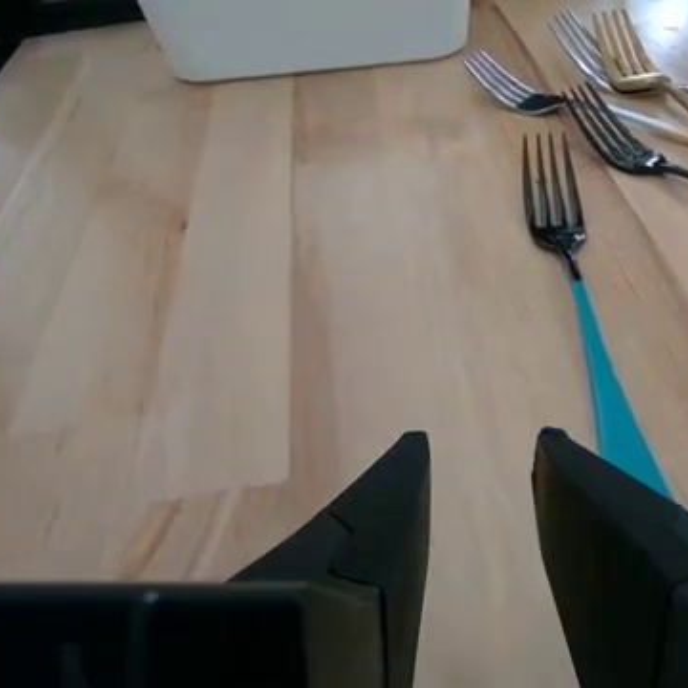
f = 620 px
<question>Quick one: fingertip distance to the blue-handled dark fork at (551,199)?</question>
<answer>17.4cm</answer>
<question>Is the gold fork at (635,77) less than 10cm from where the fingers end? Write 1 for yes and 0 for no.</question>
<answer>0</answer>
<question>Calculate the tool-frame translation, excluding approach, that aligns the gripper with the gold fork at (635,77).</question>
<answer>right by 9.4cm; up by 7.5cm</answer>
